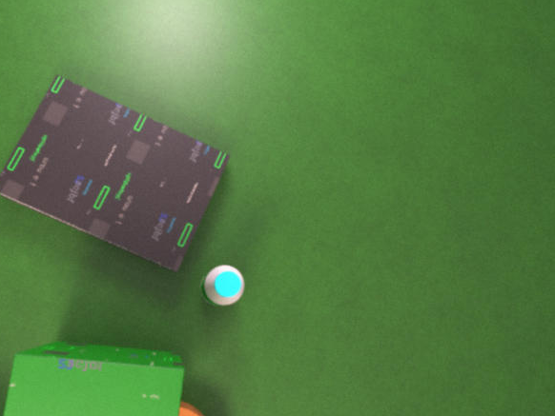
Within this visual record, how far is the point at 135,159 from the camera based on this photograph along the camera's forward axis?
2.231 ft

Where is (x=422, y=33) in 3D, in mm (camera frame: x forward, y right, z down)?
(851, 230, -277)

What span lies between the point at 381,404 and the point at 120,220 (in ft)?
1.413

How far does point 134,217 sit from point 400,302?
38.8cm

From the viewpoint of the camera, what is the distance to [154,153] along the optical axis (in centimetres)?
68.7

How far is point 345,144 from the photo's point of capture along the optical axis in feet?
2.581

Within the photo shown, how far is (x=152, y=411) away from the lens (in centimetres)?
47.9

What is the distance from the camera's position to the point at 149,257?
66.0 cm

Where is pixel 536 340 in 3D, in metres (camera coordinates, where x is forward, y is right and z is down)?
(0.793, 0.381, 0.196)

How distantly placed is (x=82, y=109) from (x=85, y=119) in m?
0.013

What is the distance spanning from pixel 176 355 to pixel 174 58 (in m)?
0.414

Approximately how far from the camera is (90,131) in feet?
2.211

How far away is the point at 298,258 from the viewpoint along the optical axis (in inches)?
29.08

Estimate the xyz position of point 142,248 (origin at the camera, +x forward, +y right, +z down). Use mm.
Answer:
(661, -172, 52)

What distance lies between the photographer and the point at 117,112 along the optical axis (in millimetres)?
687

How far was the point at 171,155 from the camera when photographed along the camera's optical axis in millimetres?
691

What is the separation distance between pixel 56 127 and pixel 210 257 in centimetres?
26.2
